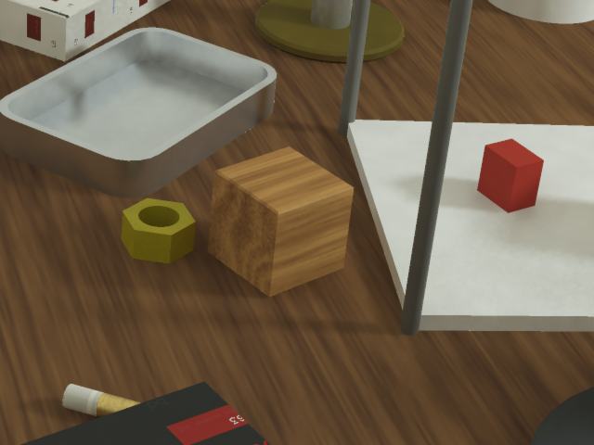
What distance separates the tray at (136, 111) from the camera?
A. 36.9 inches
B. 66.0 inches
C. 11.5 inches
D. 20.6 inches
A.

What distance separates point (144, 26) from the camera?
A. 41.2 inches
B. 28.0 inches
A.

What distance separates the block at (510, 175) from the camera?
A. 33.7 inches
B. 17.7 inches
A.

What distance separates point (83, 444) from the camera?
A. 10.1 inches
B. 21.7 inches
B.

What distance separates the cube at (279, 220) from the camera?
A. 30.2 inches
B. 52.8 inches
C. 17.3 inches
A.

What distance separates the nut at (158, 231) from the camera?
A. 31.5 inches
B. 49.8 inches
A.

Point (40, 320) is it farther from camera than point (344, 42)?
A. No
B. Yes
A.

